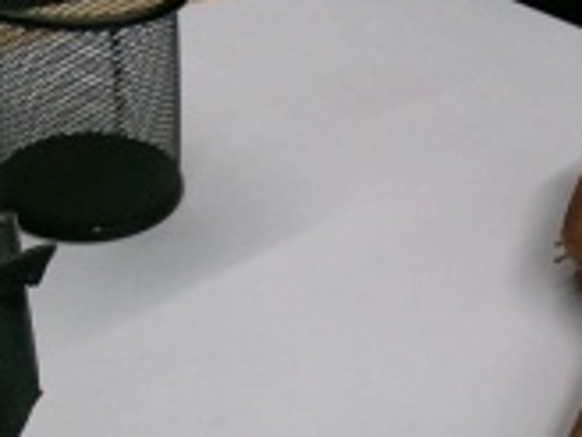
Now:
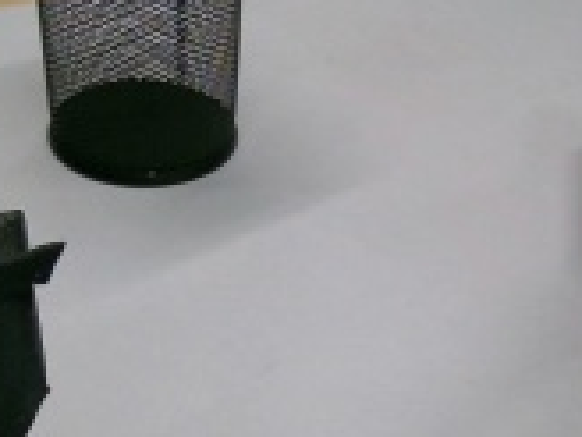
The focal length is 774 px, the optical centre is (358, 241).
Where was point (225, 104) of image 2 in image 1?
[169, 155]
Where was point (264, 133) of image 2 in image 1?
[210, 181]
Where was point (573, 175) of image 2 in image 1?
[518, 207]
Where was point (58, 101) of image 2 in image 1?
[0, 159]
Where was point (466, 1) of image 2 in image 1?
[411, 35]
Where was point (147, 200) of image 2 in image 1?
[92, 256]
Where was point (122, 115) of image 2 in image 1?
[64, 173]
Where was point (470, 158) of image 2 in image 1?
[416, 195]
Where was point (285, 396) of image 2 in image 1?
out of view
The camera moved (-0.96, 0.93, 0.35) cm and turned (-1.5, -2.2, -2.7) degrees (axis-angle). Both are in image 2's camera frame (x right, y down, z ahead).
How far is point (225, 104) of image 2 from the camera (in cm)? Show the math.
In image 1: (169, 155)
Lens distortion: small
Corrected for the turn = (169, 155) rotated by (1.5, 2.2, 2.7) degrees = (204, 127)
Shift in y = 127 − 104 = 23 px
Pixels from centre = 127 − 241 = -114 px
Depth = (focal length × move down − pixels from centre × move ahead) / shift = (774 × 0.93 − (-114) × 0.35) / 23 = (719.82 − (-39.9)) / 23 = 759.72 / 23 = 33.0 cm
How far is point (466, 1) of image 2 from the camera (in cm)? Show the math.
In image 1: (411, 35)
Lens distortion: small
Corrected for the turn = (411, 35) rotated by (1.5, 2.2, 2.7) degrees = (452, 16)
Shift in y = 16 − 1 = 15 px
Pixels from centre = 16 − 241 = -225 px
Depth = (focal length × move down − pixels from centre × move ahead) / shift = (774 × 0.93 − (-225) × 0.35) / 15 = (719.82 − (-78.75)) / 15 = 798.57 / 15 = 53.2 cm
